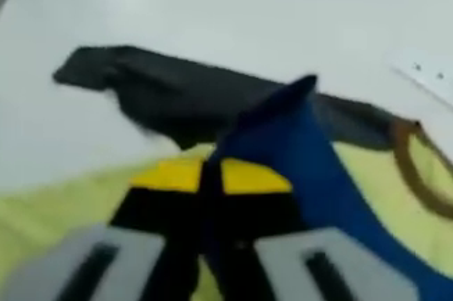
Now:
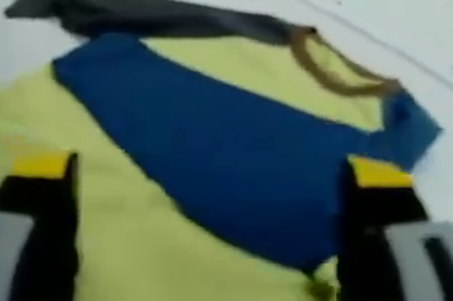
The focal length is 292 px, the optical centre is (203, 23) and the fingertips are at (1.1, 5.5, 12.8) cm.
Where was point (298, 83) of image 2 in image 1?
[400, 205]
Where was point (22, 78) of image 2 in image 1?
[75, 177]
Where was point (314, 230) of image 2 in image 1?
out of view
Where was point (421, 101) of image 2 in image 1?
out of view
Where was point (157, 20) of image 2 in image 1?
[238, 111]
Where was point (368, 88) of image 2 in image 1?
out of view
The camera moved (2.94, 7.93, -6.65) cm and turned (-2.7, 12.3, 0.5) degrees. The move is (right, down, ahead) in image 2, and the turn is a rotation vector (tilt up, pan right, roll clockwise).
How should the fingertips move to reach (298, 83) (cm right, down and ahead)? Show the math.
Same point in image 1: (400, 205)
Lens distortion: too large to triangulate
Depth ~ 26.4 cm
Right of the camera ~ 9.0 cm
Down from the camera ~ 5.7 cm
From the fingertips = (right, down, depth) - fingertips = (9.0, 5.7, 26.4) - (1.1, 5.5, 12.8) = (7.9, 0.2, 13.6) cm
Would closing now pinch that exact spot? no
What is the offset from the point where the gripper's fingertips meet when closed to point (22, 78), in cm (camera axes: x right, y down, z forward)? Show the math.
Same point in image 1: (75, 177)
Lens distortion: too large to triangulate
Depth ~ 26.8 cm
Right of the camera ~ -19.6 cm
Down from the camera ~ 5.9 cm
From the fingertips = (right, down, depth) - fingertips = (-19.6, 5.9, 26.8) - (1.1, 5.5, 12.8) = (-20.7, 0.4, 14.0) cm
Would closing now pinch that exact spot? no
